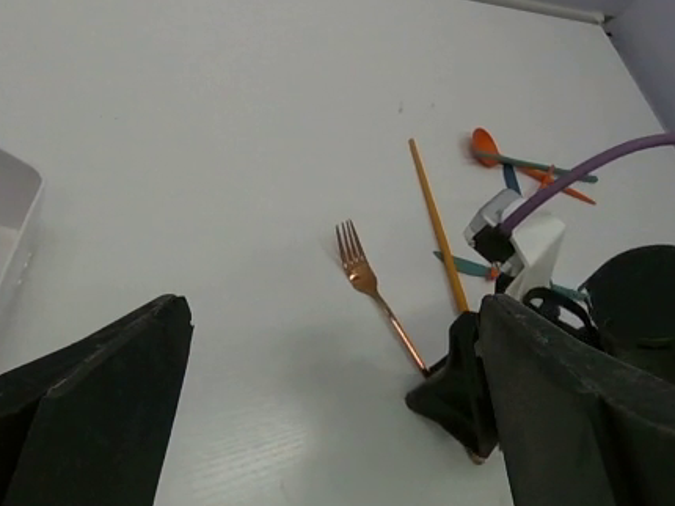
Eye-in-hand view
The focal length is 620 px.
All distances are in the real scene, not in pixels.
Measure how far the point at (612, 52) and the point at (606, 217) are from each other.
around 343 millimetres
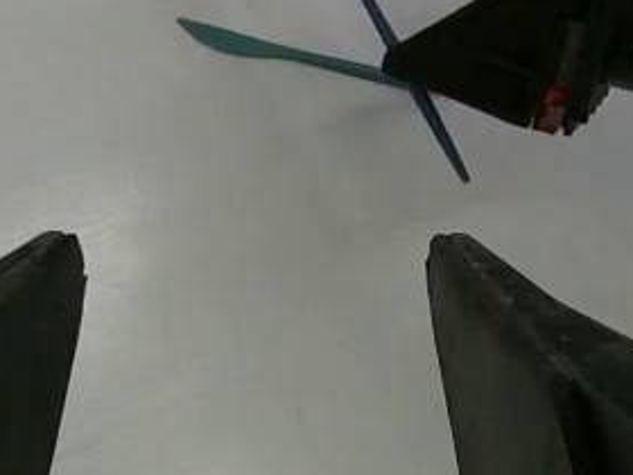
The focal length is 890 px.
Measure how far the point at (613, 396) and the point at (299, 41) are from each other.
around 444 millimetres
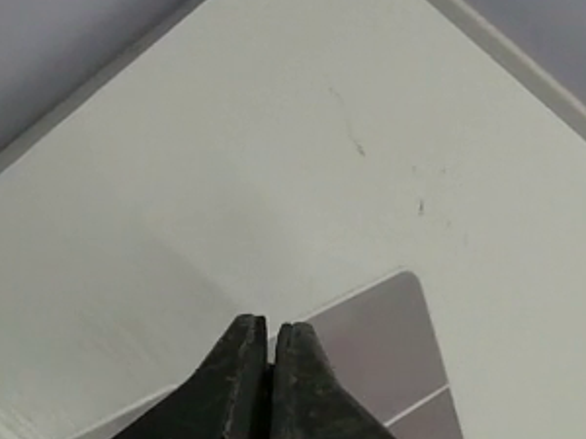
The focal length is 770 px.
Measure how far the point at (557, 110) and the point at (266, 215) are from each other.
around 246 millimetres
